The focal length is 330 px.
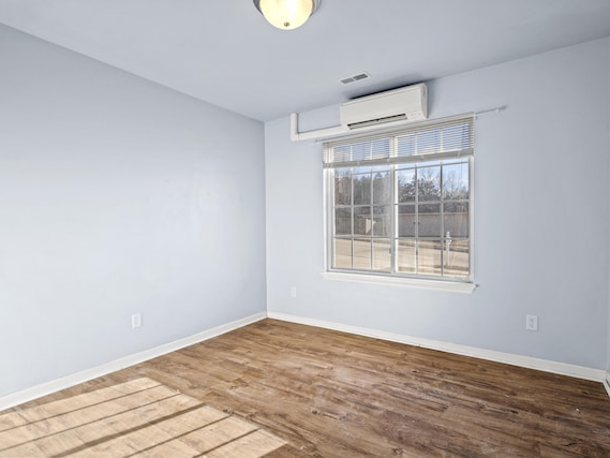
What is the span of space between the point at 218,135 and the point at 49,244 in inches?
78.6

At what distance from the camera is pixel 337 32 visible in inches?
92.8

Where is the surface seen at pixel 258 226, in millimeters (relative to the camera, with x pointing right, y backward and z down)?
(-602, -4350, -27)

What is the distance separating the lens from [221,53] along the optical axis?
264 cm

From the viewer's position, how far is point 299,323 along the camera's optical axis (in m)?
4.15

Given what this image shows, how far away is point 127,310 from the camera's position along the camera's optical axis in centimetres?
296

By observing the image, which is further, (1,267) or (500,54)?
(500,54)

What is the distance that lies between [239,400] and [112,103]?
103 inches

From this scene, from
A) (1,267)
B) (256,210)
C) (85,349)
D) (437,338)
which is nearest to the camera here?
(1,267)

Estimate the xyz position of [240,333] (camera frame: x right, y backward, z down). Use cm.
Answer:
(-74, -382, 119)

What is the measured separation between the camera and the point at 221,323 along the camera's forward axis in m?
3.84

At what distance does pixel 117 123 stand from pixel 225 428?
8.40ft

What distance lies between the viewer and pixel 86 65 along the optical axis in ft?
8.76

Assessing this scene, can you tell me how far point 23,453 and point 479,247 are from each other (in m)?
3.50

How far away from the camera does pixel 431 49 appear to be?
8.58 ft

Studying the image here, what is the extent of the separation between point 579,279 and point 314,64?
8.95 ft

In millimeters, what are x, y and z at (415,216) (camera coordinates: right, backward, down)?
(1128, -3416, -131)

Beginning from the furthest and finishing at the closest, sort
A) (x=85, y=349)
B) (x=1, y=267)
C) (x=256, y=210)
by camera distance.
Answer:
1. (x=256, y=210)
2. (x=85, y=349)
3. (x=1, y=267)

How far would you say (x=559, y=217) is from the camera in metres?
2.65

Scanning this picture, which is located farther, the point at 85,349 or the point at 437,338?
the point at 437,338

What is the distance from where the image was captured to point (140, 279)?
307cm

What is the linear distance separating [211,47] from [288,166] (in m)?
1.84
